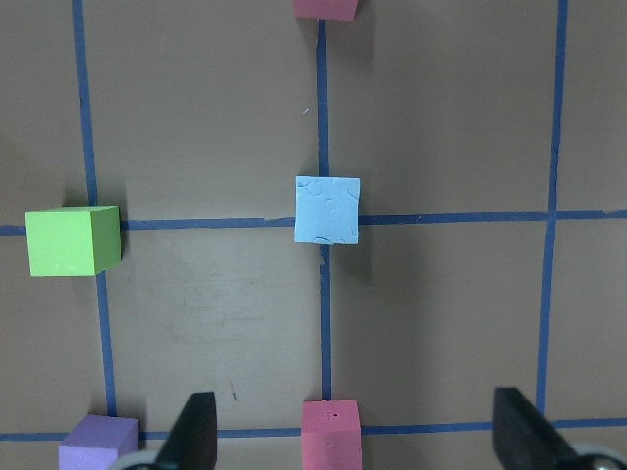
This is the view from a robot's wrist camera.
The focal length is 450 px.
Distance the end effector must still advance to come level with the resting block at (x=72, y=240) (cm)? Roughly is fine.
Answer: Approx. 26 cm.
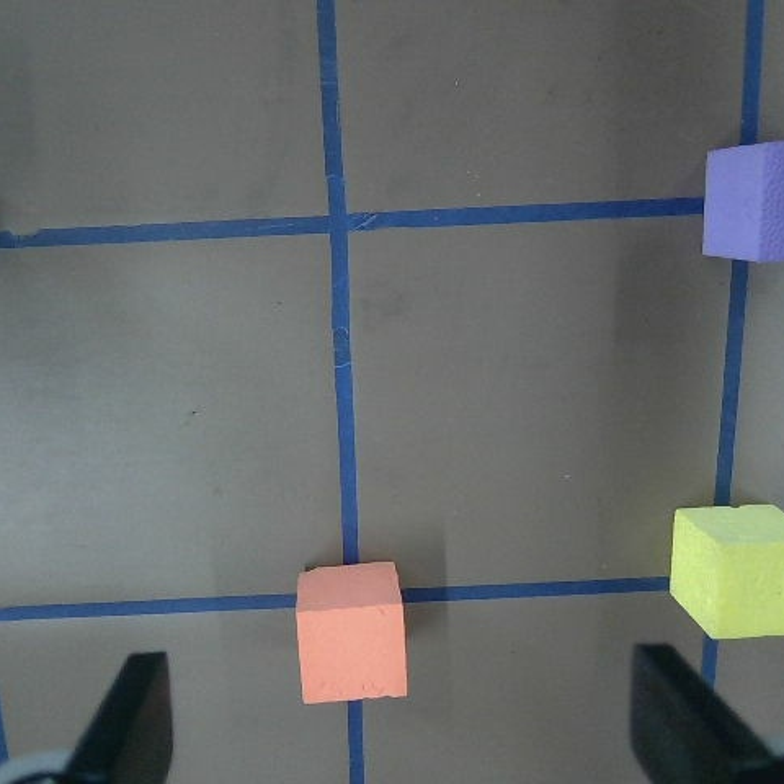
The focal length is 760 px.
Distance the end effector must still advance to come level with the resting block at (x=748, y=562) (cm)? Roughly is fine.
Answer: Approx. 26 cm.
